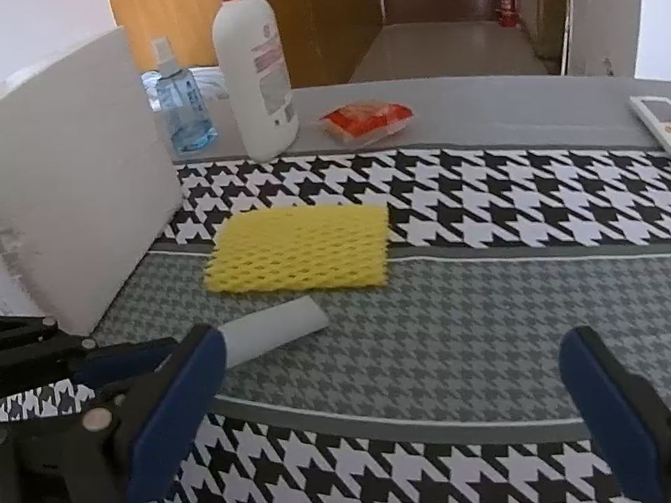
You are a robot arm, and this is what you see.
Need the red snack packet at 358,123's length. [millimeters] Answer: 69 millimeters
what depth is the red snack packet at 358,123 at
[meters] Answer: 0.361 meters
